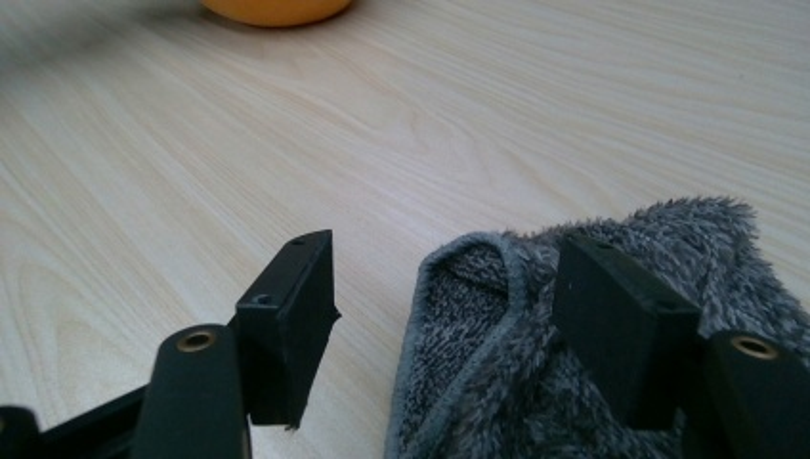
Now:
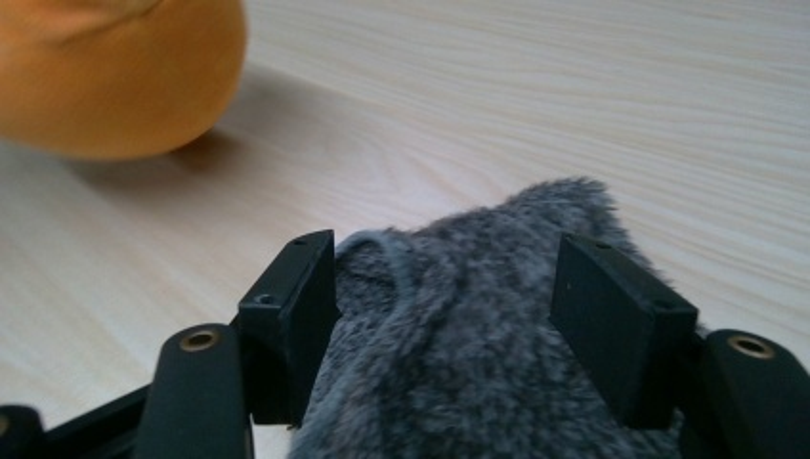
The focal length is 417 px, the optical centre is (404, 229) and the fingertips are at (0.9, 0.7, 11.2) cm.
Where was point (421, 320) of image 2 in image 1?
[542, 341]
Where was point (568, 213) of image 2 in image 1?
[711, 238]
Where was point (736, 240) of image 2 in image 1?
out of view
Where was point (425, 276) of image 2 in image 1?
[543, 290]
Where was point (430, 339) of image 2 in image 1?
[548, 363]
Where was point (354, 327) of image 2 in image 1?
[452, 334]
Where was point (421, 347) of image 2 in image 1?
[540, 371]
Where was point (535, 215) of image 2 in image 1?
[675, 236]
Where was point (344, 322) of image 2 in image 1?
[440, 327]
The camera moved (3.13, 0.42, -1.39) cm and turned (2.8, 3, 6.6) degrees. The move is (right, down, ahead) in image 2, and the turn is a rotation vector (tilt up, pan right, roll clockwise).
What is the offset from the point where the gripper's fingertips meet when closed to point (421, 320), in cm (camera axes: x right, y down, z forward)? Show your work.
In image 1: (542, 341)
Lens distortion: small
Without the rotation = (542, 341) rotated by (-2.8, -3, -6.6) degrees = (533, 346)
Shift in x = 533 - 421 = 112 px
Pixels from centre = 533 - 404 = 129 px
Depth = (focal length * move right - pixels from centre * move ahead) / shift = (417 * 3.13 - 129 * (-1.39)) / 112 = (1305.21 - (-179.31)) / 112 = 1484.52 / 112 = 13.3 cm
Right of the camera = (x - centre x) * depth / focal length = (421 - 404) * 13.3 / 417 = 0.5 cm
Down from the camera = (y - centre y) * depth / focal length = (320 - 229) * 13.3 / 417 = 2.9 cm
Offset = (right, down, depth) - fingertips = (0.5, 2.9, 13.3) - (0.9, 0.7, 11.2) = (-0.4, 2.2, 2.1) cm
Between the fingers? no
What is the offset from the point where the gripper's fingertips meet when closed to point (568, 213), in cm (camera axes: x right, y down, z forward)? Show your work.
In image 1: (711, 238)
Lens distortion: small
Without the rotation = (711, 238) rotated by (-2.8, -3, -6.6) degrees = (679, 225)
Shift in x = 679 - 568 = 111 px
Pixels from centre = 679 - 404 = 275 px
Depth = (focal length * move right - pixels from centre * move ahead) / shift = (417 * 3.13 - 275 * (-1.39)) / 111 = (1305.21 - (-382.25)) / 111 = 1687.46 / 111 = 15.2 cm
Right of the camera = (x - centre x) * depth / focal length = (568 - 404) * 15.2 / 417 = 6.0 cm
Down from the camera = (y - centre y) * depth / focal length = (213 - 229) * 15.2 / 417 = -0.6 cm
Offset = (right, down, depth) - fingertips = (6.0, -0.6, 15.2) - (0.9, 0.7, 11.2) = (5.1, -1.3, 4.0) cm
Between the fingers? no
